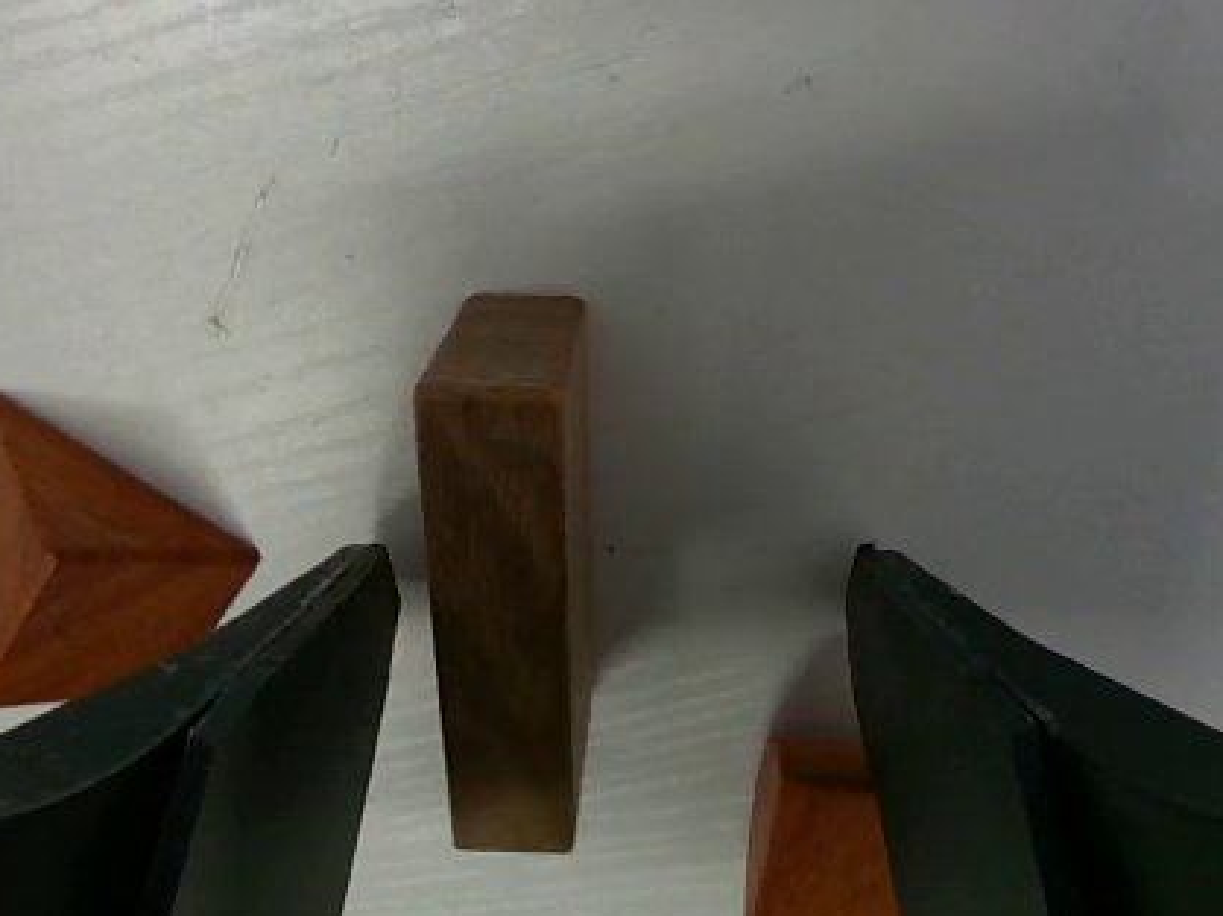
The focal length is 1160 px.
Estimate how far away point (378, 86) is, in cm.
12.7
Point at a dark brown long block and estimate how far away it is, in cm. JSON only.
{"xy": [507, 566], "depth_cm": 11.8}
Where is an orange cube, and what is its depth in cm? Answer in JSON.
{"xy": [826, 870], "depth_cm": 14.6}
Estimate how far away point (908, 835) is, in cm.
11.9
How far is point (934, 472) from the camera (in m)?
0.143
